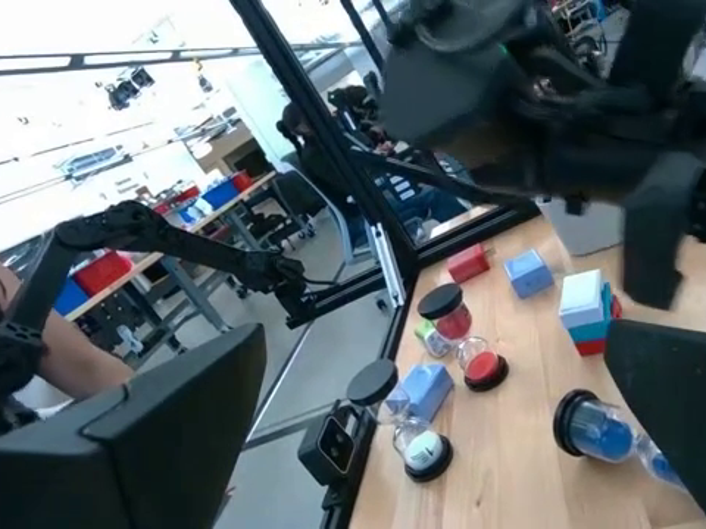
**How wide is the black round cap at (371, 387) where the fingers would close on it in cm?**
4.4 cm.

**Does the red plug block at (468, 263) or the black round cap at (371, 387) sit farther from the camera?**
The red plug block.

